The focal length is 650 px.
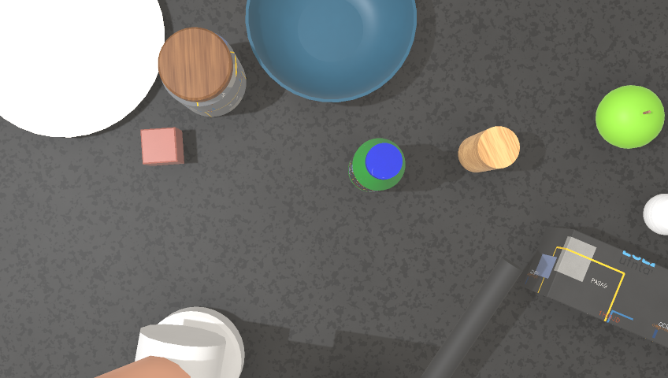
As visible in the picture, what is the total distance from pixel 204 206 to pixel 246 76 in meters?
0.143

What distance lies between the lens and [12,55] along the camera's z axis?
669 millimetres

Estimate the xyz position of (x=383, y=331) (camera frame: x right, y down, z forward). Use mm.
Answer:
(52, 149, 677)

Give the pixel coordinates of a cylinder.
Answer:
[489, 150]

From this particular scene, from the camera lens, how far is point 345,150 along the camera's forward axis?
680 mm

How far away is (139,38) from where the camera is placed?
2.187 ft

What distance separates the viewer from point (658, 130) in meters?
0.637

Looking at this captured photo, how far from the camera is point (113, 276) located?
2.203ft

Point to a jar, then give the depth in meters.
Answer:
[202, 72], 0.579 meters

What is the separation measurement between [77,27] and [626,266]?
0.597 metres

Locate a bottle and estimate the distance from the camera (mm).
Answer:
(376,165), 532 mm

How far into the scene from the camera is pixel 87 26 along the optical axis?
0.672m

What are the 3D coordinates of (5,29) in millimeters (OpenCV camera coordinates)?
(-339, -165, 668)

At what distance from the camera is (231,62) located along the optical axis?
0.584 metres

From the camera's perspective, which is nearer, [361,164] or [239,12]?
[361,164]

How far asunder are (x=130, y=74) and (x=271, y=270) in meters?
0.249

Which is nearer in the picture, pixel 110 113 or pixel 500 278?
pixel 500 278

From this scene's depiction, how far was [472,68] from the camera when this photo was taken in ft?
2.245

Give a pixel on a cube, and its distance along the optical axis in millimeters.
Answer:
(161, 146), 641 millimeters

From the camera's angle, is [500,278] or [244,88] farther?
[244,88]

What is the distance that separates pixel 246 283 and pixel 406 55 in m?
0.284
